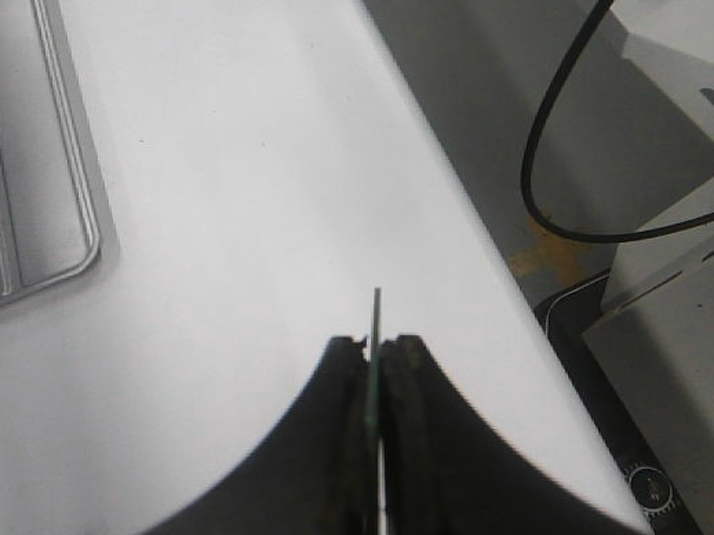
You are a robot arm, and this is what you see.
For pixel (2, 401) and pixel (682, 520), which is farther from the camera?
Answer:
pixel (682, 520)
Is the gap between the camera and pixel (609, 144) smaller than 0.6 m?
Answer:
no
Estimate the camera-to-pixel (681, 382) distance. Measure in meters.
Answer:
0.714
